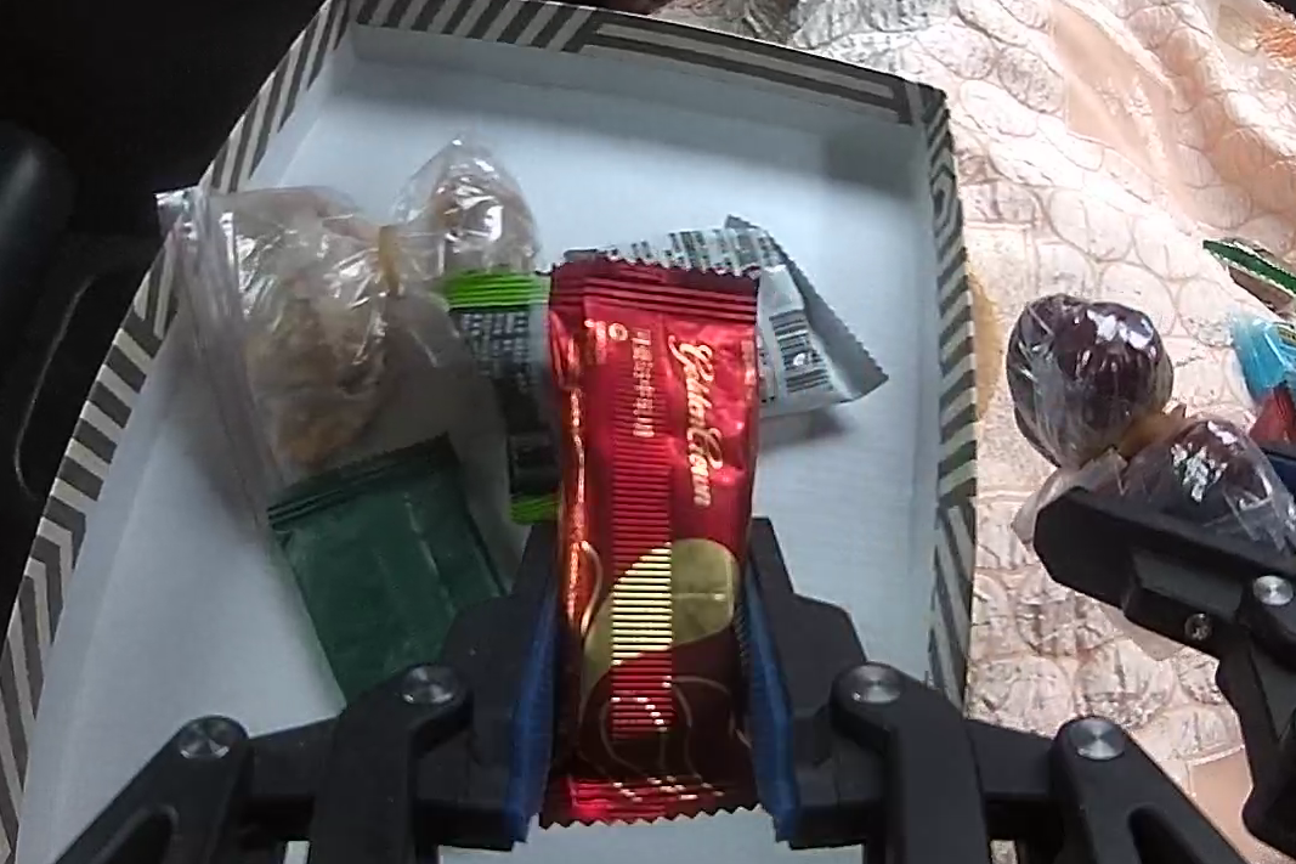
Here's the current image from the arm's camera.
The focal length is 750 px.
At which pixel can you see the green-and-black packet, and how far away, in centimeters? 513,366, 16.5 cm
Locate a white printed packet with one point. 780,317
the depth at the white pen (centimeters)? Not found.
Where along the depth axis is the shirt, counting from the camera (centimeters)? No shirt in this image.
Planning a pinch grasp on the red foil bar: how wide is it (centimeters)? 2.7 cm.
